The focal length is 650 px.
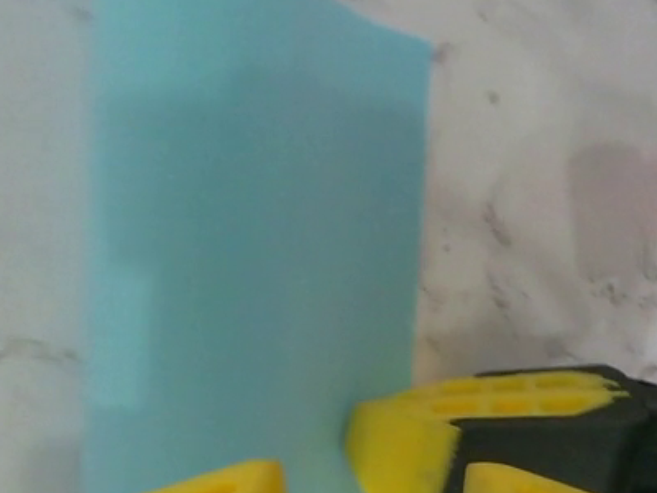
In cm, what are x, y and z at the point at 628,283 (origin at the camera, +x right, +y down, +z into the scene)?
(10.8, 1.3, 22.4)

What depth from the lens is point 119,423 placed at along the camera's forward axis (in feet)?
0.438

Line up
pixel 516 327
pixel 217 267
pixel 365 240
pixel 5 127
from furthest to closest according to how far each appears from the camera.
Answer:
pixel 516 327, pixel 365 240, pixel 217 267, pixel 5 127

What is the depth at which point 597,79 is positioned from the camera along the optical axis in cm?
20.7

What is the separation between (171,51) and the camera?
136 mm

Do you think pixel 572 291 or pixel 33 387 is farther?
pixel 572 291

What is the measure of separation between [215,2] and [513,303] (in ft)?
0.386

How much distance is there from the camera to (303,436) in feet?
0.514

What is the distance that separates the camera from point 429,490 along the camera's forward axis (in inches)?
5.08

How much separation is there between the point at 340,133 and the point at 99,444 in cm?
8.8

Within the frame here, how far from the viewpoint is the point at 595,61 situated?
206mm

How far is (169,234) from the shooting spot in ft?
0.451

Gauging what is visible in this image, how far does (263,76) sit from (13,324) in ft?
0.238

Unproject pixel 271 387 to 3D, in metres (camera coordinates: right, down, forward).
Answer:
(-0.013, 0.033, 0.151)

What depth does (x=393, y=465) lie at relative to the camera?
0.140 meters

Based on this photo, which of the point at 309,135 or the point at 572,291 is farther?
the point at 572,291

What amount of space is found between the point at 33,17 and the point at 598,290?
0.182m

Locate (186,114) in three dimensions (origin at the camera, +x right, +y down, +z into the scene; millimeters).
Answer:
(-29, -27, 138)

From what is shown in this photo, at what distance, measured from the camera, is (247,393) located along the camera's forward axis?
148 millimetres

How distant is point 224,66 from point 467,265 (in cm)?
8.6

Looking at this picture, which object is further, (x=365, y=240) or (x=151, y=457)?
(x=365, y=240)

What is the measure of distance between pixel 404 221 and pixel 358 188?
0.66 inches

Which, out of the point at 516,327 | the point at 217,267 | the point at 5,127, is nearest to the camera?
the point at 5,127
